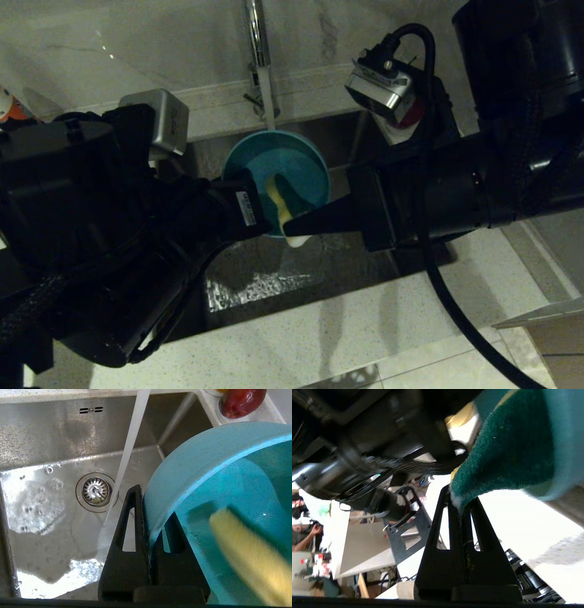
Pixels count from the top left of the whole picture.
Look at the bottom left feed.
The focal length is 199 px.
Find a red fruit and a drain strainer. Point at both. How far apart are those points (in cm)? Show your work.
Red fruit: at (242, 400), depth ≈ 36.9 cm
Drain strainer: at (95, 490), depth ≈ 53.1 cm
Difference in the image plane ≈ 34.1 cm
Depth difference = 53.1 - 36.9 = 16.2 cm
Total distance = √(difference in the image plane² + depth difference²) = √(34.1² + 16.2²) = 37.8 cm
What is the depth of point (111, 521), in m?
0.52
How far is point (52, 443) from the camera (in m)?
0.46
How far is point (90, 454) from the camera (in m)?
0.55
